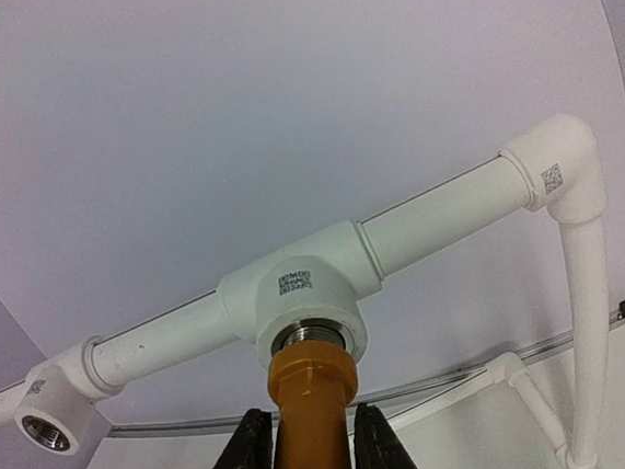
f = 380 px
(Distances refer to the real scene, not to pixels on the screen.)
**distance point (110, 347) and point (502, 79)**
41.0 centimetres

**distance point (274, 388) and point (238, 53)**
36.0 centimetres

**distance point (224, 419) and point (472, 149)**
64.5 centimetres

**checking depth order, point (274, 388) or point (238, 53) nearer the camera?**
point (274, 388)

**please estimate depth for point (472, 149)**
38.0 centimetres

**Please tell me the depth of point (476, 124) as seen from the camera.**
36.7 centimetres

